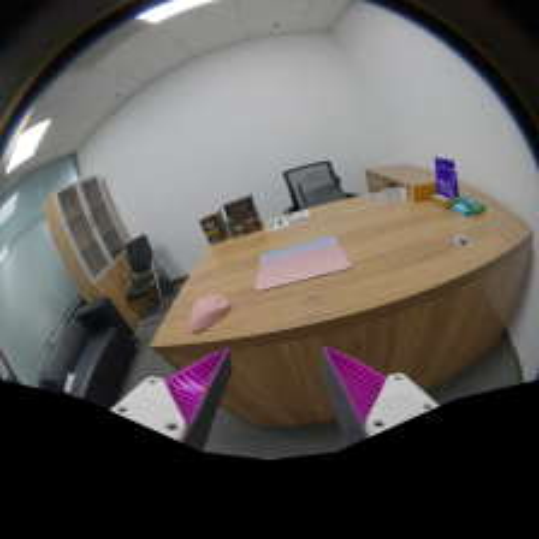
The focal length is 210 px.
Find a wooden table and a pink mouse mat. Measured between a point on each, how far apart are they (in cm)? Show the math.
Wooden table: at (362, 277), depth ≈ 46.5 cm
Pink mouse mat: at (304, 265), depth ≈ 58.8 cm
Difference in the image plane ≈ 12.5 cm
Depth difference = 58.8 - 46.5 = 12.3 cm
Distance = √(difference in the image plane² + depth difference²) = √(12.5² + 12.3²) = 17.5 cm
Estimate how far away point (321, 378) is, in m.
0.531
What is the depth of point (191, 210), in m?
2.172
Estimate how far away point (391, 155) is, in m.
1.739
